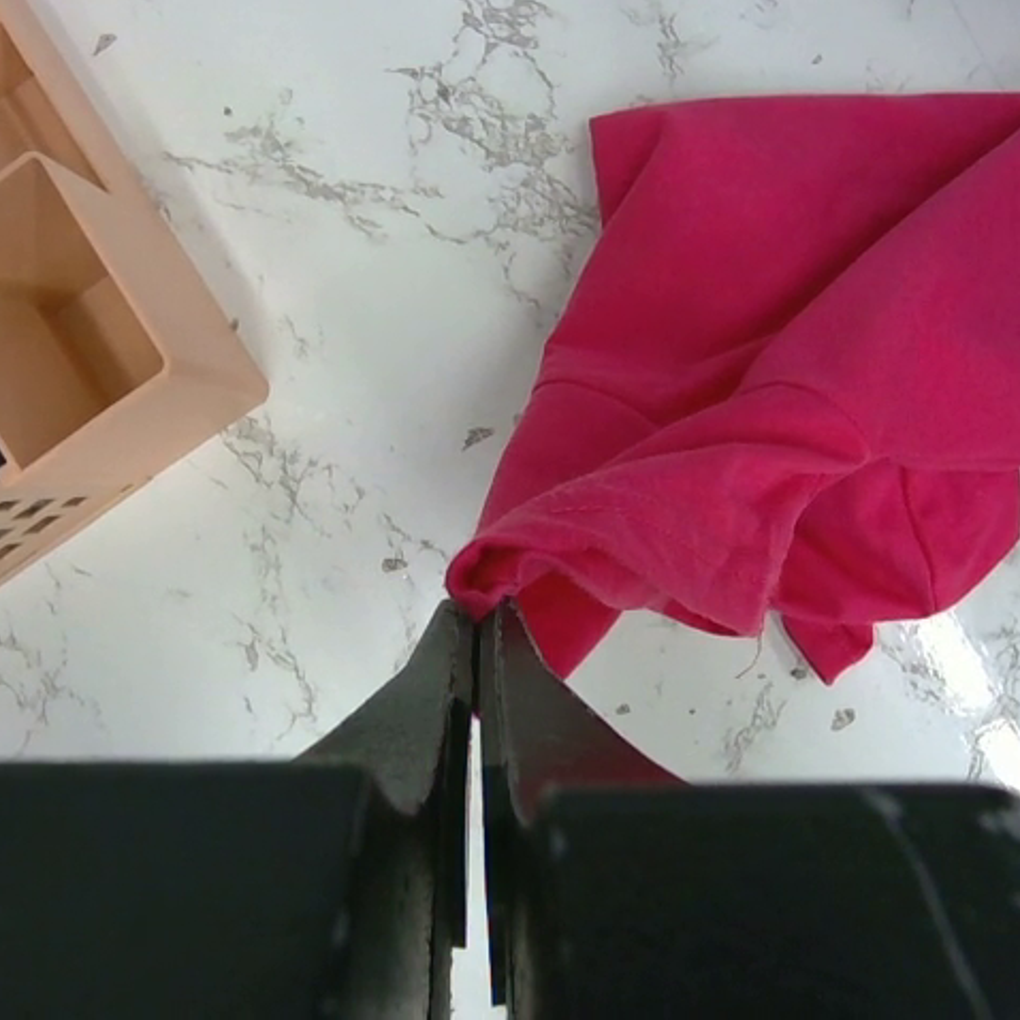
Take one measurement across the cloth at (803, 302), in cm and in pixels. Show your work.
Actual size ≈ 20.8 cm
Opposite edges: (803, 97), (803, 651)
Size in pixels = 651 - 97 = 554 px
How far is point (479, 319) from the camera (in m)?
0.337
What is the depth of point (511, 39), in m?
0.331
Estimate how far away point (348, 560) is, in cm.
34.7
